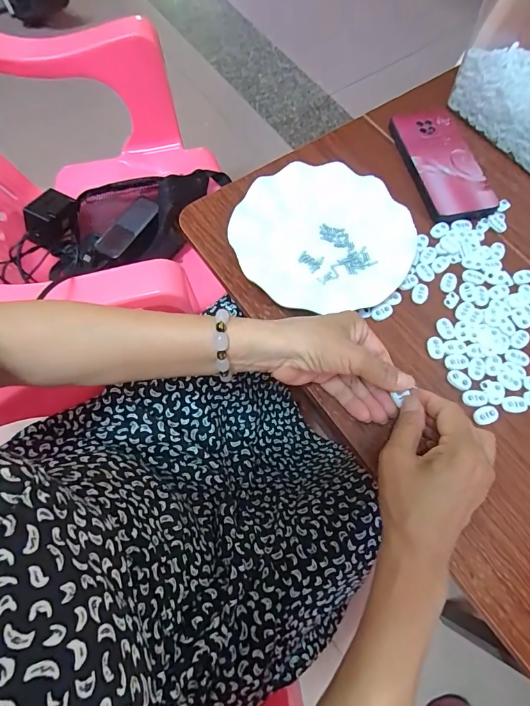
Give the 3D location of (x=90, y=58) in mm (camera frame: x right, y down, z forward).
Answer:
(-271, -458, 605)

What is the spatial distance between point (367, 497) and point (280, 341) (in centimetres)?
24.8

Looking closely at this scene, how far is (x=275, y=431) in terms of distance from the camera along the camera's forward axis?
0.58 meters

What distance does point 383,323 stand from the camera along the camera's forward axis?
0.40 meters

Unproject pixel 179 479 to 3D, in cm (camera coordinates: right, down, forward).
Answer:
(-10.0, 14.8, 45.3)

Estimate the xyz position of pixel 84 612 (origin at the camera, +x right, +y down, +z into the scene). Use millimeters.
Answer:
(-90, 129, 194)

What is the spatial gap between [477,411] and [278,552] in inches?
9.79

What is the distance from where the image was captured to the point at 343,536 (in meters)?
0.42

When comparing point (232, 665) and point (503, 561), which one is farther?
point (232, 665)

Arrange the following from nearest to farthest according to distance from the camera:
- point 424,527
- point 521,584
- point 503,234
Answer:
1. point 424,527
2. point 521,584
3. point 503,234

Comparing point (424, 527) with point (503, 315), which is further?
point (503, 315)

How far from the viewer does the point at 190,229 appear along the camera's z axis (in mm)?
435

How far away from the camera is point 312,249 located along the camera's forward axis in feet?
1.39

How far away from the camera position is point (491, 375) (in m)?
0.38

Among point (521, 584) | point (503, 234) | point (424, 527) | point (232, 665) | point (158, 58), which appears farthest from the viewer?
point (158, 58)

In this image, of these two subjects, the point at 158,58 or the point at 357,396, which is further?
the point at 158,58

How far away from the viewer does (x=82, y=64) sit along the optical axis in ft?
2.02

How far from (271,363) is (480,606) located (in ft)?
0.83

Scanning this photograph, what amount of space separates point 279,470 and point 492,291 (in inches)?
13.42

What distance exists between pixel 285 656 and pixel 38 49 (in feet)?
2.91

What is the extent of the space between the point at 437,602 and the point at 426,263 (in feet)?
1.03

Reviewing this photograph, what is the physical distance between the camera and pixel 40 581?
187mm

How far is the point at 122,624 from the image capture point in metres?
0.21
